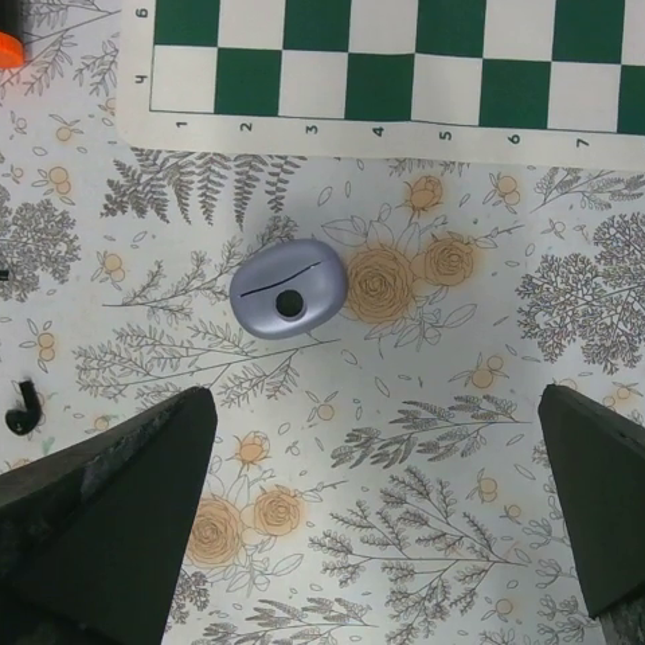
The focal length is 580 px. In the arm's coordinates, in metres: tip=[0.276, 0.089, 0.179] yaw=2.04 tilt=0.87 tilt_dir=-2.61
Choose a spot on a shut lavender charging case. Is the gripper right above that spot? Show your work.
Shut lavender charging case: pixel (286, 288)
Where the gripper would land: (404, 358)
Error right in the picture ≈ -0.059 m
Error up in the picture ≈ 0.038 m
Picture right, in the arm's axes = (cos(yaw), sin(yaw)) = (cos(2.04), sin(2.04)) = (-0.452, 0.892)
Picture up, in the arm's axes = (-sin(yaw), cos(yaw)) = (-0.892, -0.452)
Move = error right × picture right + error up × picture up = -0.059 × (-0.452, 0.892) + 0.038 × (-0.892, -0.452) = (-0.007, -0.070) m
Target = tip + move = (0.276, 0.089) + (-0.007, -0.070) = (0.269, 0.019) m
Length of the move = √((-0.007)² + (-0.070)²) = 0.070 m
Lined up (within 0.02 m)? 0.070 ≥ 0.02, so no
